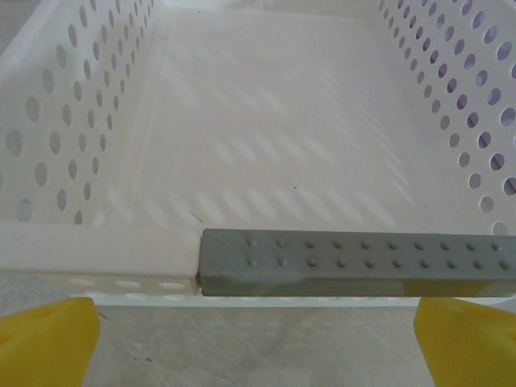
**Question:** tell me up or down in the wrist image to point at the grey studded strip
Tell me briefly.
**Answer:** Up from the camera's view.

**Question:** I'm aiming for the grey studded strip: left or right from here? Tell me briefly.
**Answer:** right

